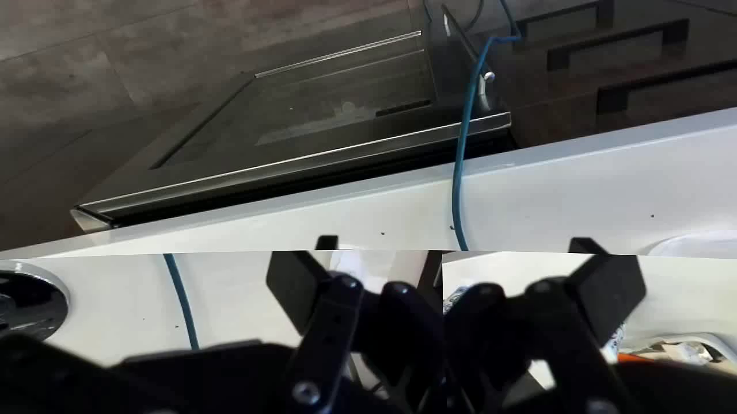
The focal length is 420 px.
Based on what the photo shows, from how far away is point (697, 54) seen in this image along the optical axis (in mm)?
598

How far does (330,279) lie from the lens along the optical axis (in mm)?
124

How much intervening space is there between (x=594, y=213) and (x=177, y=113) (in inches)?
49.67

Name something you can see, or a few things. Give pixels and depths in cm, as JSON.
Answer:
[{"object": "silver lid", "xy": [34, 307], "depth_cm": 61.7}]

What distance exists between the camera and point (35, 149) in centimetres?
145.8

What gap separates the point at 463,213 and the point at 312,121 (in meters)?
0.361

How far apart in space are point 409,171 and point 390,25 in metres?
0.844

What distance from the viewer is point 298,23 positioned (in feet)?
4.016

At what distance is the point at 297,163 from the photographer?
0.537 meters

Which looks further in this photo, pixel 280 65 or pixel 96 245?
pixel 280 65

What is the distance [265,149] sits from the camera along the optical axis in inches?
23.41

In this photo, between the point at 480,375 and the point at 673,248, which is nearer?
the point at 480,375

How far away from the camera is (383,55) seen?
41.31 inches

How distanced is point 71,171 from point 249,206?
0.894 m

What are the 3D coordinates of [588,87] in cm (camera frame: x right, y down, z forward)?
(31.1, -17.5, 60.7)

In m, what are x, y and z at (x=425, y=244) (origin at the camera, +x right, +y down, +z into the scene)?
(0.068, 0.045, 0.524)

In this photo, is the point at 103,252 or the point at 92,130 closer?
the point at 103,252

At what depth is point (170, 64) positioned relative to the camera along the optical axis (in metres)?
1.310
